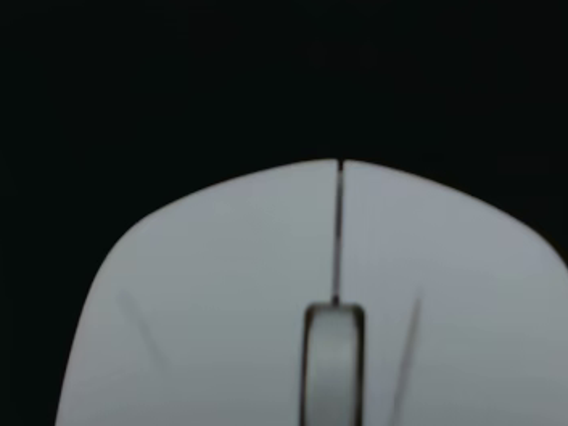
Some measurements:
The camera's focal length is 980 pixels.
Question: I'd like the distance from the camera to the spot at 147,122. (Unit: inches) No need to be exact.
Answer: roughly 6 in

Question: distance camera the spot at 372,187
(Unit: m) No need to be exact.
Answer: roughly 0.10 m

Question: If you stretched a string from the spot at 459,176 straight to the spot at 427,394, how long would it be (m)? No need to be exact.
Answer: roughly 0.08 m

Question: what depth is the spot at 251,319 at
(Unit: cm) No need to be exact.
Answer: roughly 10 cm

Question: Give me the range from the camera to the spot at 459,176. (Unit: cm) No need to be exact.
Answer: roughly 17 cm

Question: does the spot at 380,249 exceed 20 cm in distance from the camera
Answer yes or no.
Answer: no

